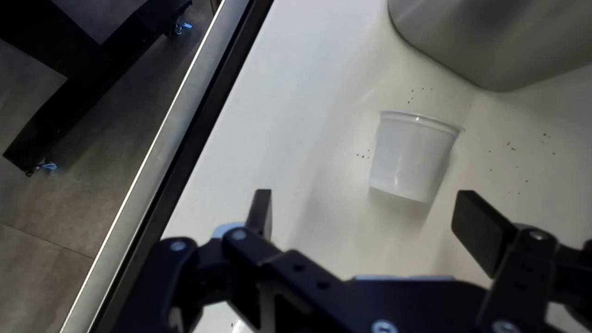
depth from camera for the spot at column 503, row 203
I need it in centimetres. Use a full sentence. The estimated depth of the spot at column 503, row 203 from the camera is 23.2 cm.
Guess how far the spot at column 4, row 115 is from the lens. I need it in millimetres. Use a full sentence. The camera is separated from the spot at column 4, row 115 by 954 mm.
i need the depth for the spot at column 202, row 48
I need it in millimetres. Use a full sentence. The range from the camera to the spot at column 202, row 48 is 257 mm.
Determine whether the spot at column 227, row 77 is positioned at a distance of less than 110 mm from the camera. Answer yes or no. No.
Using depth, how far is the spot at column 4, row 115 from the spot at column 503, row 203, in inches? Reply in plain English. Straight-line distance, the spot at column 4, row 115 to the spot at column 503, row 203: 47.9 in.
